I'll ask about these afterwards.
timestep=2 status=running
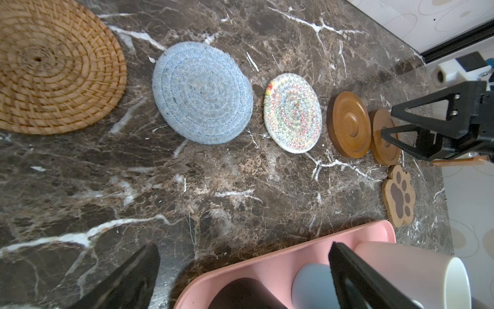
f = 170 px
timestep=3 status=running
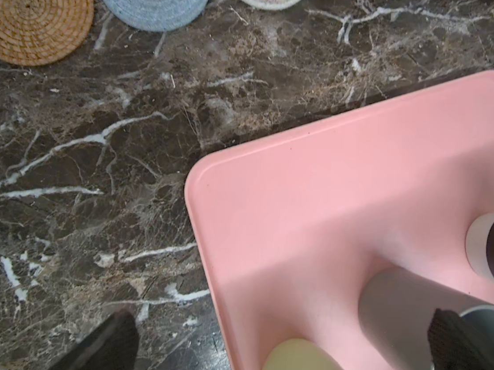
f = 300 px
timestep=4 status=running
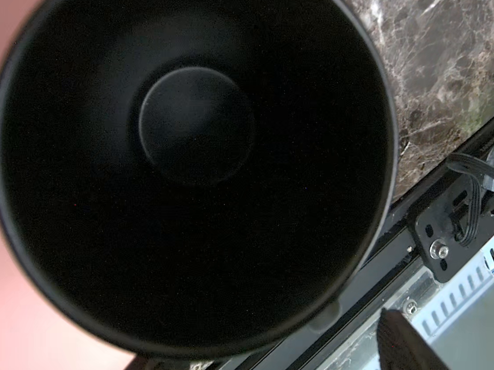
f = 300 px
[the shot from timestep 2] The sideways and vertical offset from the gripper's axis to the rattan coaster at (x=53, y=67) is 14.4 cm to the left and 8.5 cm up.
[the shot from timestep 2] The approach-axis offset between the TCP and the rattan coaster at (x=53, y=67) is 8.6 cm.
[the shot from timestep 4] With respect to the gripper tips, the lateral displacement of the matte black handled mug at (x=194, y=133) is 4.3 cm to the left.
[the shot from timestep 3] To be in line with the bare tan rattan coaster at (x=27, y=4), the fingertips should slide 23.1 cm to the left.
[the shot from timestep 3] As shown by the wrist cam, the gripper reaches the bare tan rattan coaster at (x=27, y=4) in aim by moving up.
